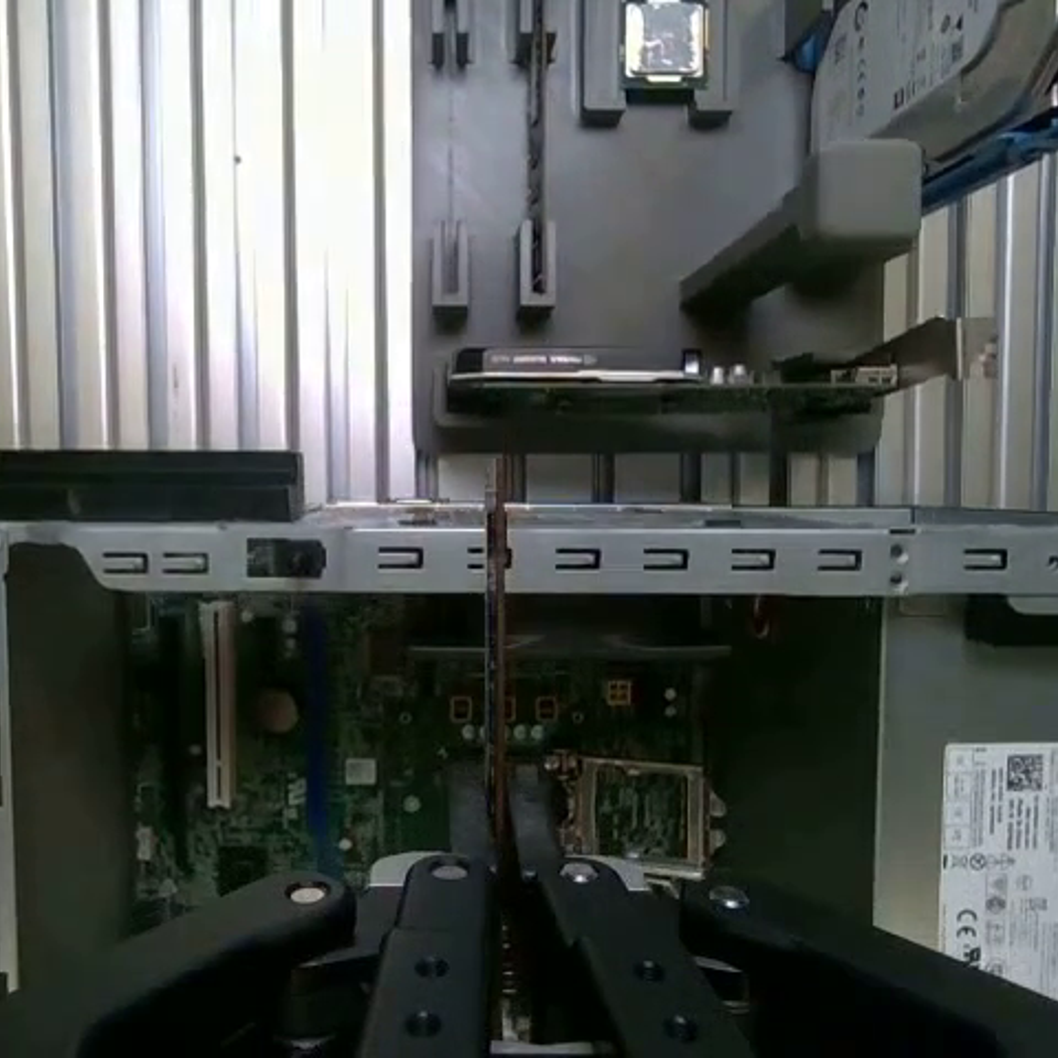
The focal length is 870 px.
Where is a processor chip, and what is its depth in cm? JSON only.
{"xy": [664, 34], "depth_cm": 35.8}
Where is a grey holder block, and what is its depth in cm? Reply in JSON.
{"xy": [851, 214], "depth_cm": 24.0}
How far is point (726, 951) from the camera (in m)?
0.102
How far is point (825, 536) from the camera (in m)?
0.218
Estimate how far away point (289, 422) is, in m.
0.384
